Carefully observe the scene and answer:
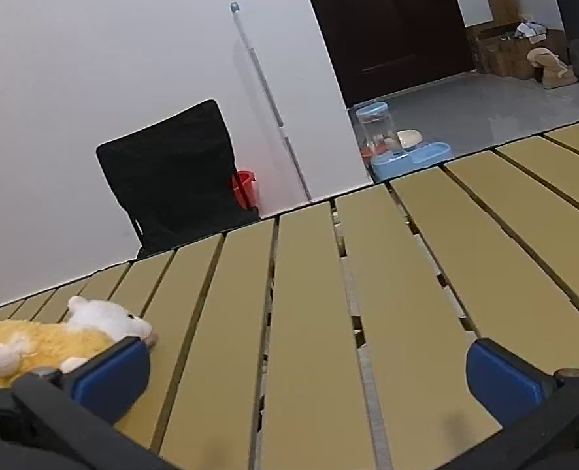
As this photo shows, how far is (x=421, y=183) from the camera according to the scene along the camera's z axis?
45.3 centimetres

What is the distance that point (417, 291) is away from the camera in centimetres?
29.3

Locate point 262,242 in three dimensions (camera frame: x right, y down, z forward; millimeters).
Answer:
(-26, 7, 458)

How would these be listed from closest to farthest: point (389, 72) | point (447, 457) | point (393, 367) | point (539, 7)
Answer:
point (447, 457), point (393, 367), point (539, 7), point (389, 72)

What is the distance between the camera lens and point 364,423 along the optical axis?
20.9 centimetres

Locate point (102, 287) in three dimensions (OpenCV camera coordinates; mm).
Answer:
(-203, 57, 501)

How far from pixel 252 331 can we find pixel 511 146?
325mm

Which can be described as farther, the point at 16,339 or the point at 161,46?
the point at 161,46

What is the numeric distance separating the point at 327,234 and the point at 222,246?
0.128 m

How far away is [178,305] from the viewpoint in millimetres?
394

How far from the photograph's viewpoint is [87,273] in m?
1.888

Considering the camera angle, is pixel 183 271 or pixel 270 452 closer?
pixel 270 452

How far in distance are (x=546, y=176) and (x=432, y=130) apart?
7.625ft

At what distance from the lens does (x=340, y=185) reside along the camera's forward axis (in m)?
1.720

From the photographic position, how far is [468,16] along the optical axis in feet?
11.538

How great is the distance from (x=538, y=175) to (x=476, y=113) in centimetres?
245.9

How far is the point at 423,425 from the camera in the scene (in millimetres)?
195

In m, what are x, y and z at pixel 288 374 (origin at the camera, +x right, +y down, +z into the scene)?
(-0.001, 0.078, 0.263)

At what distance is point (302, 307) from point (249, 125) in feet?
4.596

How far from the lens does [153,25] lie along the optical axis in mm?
1523

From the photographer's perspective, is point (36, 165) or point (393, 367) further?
point (36, 165)

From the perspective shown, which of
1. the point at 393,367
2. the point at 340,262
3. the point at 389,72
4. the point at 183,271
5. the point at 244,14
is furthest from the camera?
the point at 389,72

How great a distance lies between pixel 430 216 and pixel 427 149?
1463mm
